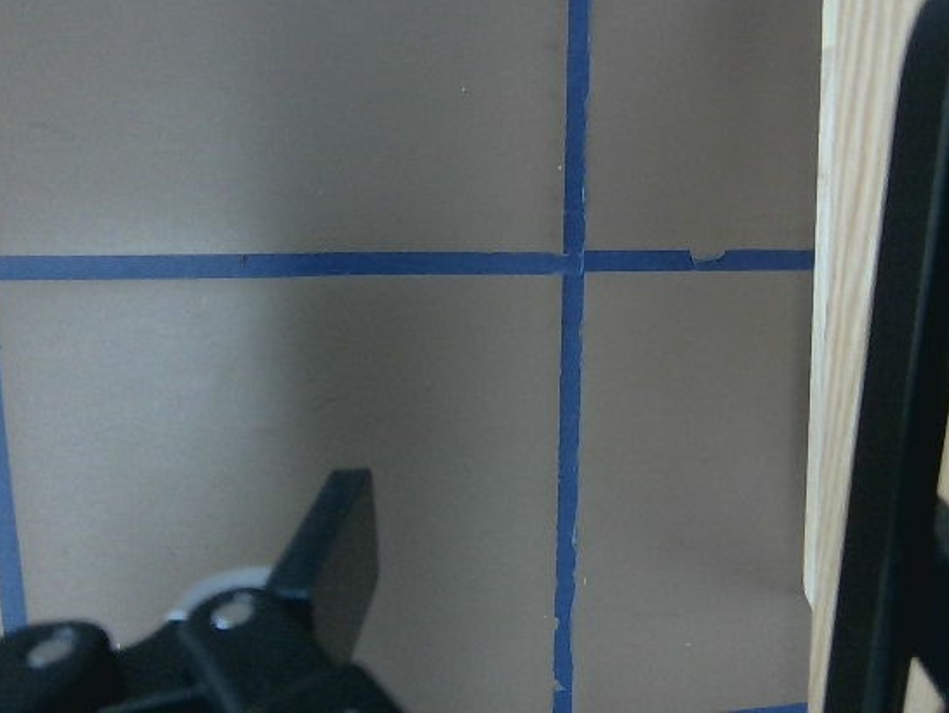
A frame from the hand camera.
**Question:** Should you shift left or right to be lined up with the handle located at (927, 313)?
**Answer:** right

